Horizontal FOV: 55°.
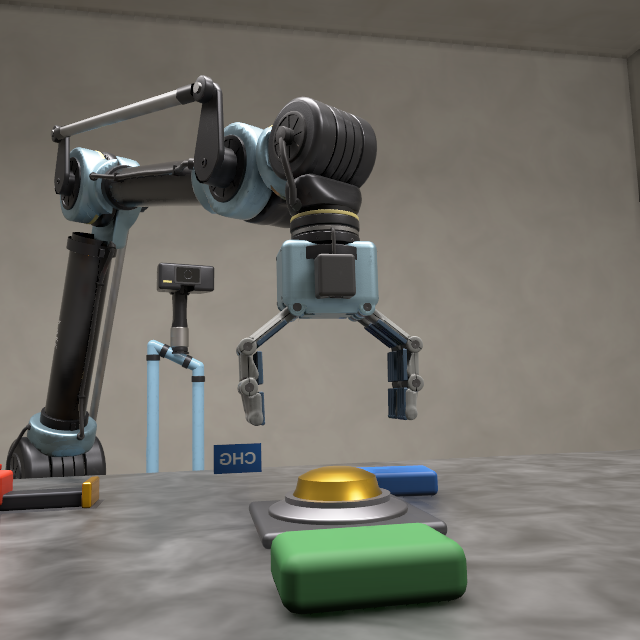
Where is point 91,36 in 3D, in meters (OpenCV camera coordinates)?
(-1.335, -1.656, 3.555)

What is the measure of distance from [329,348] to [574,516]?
315.0 centimetres

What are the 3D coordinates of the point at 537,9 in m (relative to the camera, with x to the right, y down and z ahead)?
(1.307, -1.866, 3.658)

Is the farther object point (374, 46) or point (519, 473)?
point (374, 46)

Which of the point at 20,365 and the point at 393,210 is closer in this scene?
the point at 20,365

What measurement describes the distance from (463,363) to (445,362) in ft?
0.38

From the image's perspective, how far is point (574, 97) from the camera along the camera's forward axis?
4119 millimetres

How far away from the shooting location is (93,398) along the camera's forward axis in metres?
1.15

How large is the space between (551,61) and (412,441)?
2720 millimetres

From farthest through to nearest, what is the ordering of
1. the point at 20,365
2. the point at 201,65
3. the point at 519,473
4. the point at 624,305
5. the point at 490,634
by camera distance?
the point at 624,305
the point at 201,65
the point at 20,365
the point at 519,473
the point at 490,634

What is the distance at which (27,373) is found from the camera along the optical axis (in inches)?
128.62

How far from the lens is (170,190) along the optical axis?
0.74m

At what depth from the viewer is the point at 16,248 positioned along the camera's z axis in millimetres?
3334

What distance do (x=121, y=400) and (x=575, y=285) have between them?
2890 millimetres

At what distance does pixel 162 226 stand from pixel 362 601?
3.43m

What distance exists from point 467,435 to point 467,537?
11.276ft

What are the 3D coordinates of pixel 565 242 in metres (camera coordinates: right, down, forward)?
(1.602, -0.506, 3.971)

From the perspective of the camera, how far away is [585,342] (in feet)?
12.83

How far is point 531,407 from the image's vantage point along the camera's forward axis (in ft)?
12.42

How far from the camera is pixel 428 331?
12.204 ft

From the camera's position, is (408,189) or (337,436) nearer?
(337,436)

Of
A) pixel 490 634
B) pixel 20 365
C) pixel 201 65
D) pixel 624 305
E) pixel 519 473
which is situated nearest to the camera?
pixel 490 634

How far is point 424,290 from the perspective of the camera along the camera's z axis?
3.75 m
